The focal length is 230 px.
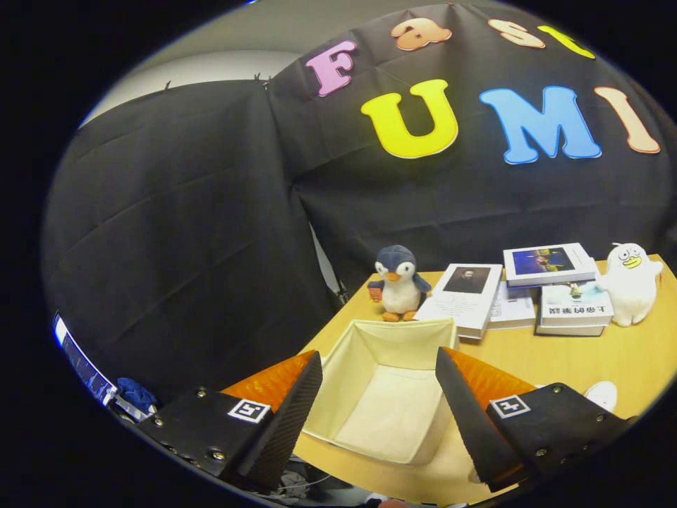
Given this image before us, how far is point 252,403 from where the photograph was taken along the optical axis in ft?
0.233

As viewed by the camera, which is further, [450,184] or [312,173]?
[312,173]

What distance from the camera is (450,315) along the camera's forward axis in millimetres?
451

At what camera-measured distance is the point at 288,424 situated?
72mm

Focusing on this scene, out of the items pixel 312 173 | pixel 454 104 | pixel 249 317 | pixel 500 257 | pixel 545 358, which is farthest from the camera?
pixel 312 173

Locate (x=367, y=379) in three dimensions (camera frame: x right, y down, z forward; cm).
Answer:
(4.9, 29.3, 40.7)

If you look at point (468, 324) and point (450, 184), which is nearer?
point (468, 324)

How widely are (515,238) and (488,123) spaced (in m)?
0.469

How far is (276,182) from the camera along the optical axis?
0.978 m

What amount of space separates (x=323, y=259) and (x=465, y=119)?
994 mm

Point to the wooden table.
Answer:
(625,360)

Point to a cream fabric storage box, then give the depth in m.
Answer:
(381, 331), 0.384 m

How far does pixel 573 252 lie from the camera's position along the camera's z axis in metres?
0.375

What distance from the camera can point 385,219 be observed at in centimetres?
92.1

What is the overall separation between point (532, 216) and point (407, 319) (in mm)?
576

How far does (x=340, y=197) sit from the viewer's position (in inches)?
39.11

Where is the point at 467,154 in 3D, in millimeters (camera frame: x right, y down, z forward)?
(406, -386, 613)

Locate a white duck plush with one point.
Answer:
(630, 282)

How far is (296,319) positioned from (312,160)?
830 mm

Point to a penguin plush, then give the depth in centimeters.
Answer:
(399, 283), 57.4 centimeters

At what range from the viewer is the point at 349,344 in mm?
384
